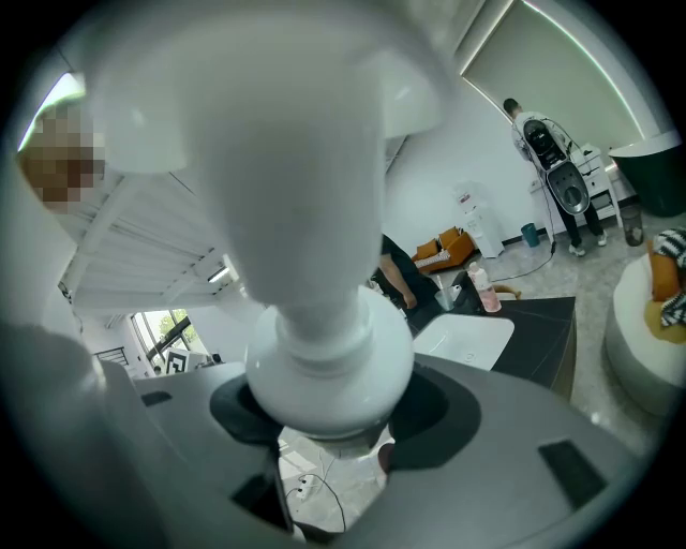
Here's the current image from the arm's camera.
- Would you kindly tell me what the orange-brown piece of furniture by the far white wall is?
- It looks like a sofa with cushions.
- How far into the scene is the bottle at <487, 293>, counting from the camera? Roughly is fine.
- Somewhere near 0.5 m.
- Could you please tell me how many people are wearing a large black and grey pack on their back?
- Just one person.
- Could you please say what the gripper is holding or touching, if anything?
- The gripper appears to be holding a smooth, glossy white object with a rounded end.
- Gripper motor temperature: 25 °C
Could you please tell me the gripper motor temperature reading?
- The gripper motor temperature is 25 °C.
